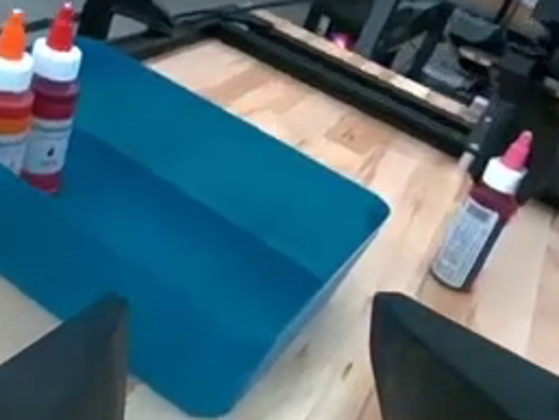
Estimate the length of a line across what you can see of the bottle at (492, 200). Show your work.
Physical size ≈ 11.6 cm
Edges: (444, 282), (530, 138)
Size in the image = √((530 - 444)² + (282 - 138)²) = 168 px
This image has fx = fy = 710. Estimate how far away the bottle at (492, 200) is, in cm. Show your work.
Distance = focal length · physical size / size in the image = 710 · 11.6 / 168 = 49.0 cm
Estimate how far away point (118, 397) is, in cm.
9.6
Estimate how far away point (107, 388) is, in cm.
8.9
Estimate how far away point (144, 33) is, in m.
0.714
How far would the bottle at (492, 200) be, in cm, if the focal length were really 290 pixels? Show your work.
Distance = focal length · physical size / size in the image = 290 · 11.6 / 168 = 20.0 cm
